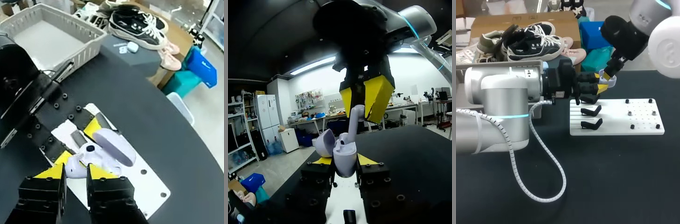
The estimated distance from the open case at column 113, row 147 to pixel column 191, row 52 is 1.34m.
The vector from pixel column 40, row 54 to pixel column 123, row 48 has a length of 0.38m.
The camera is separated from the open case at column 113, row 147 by 0.13m.
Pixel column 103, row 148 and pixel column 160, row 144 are 0.25m apart.
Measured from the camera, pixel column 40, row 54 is 0.39m away.
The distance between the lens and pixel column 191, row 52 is 1.10m.
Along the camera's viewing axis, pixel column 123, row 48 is 0.62m out.
